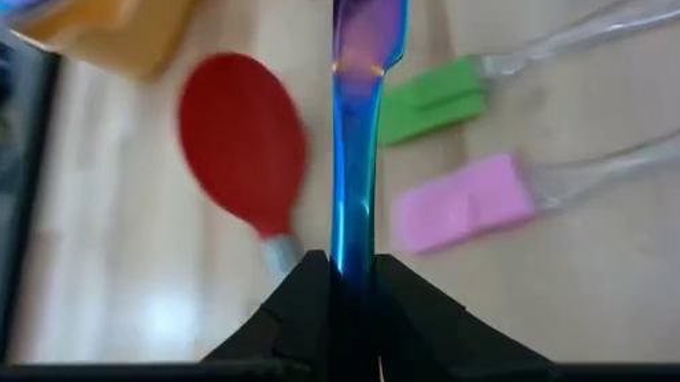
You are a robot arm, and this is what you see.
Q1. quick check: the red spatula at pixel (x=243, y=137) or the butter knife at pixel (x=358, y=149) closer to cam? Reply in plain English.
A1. Between the butter knife at pixel (x=358, y=149) and the red spatula at pixel (x=243, y=137), the nearer to the camera turns out to be the butter knife.

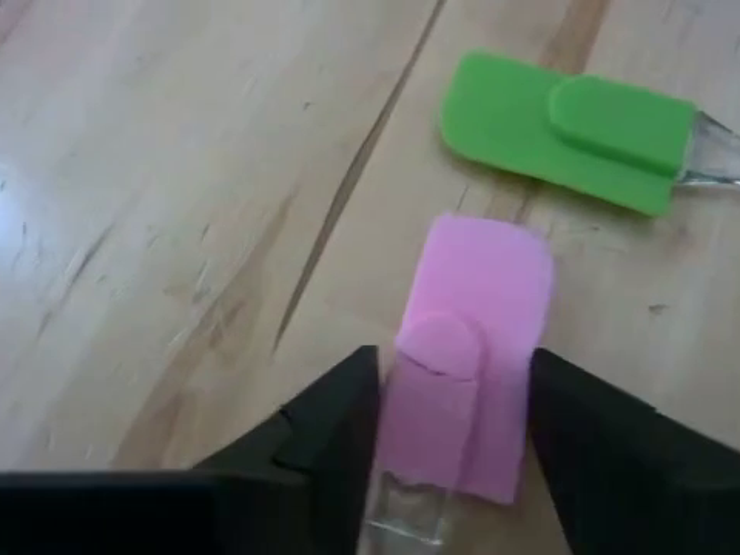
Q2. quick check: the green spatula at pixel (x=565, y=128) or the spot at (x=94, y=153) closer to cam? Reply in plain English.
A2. Between the spot at (x=94, y=153) and the green spatula at pixel (x=565, y=128), the nearer to the camera turns out to be the green spatula at pixel (x=565, y=128).

